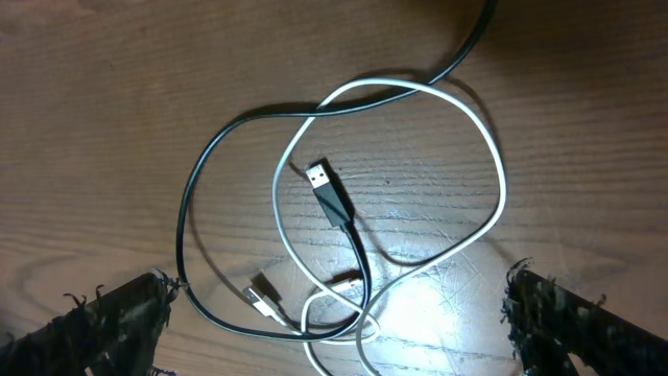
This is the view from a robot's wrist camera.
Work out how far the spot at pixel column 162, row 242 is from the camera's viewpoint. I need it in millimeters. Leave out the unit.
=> 261
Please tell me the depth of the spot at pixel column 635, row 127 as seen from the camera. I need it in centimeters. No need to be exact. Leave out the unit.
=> 16
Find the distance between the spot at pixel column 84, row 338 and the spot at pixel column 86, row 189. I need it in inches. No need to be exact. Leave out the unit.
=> 10
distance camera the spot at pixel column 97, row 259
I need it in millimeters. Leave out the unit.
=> 286
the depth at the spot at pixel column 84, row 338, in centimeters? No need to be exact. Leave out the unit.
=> 6
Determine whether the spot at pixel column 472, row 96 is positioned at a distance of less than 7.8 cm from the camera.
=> Nope
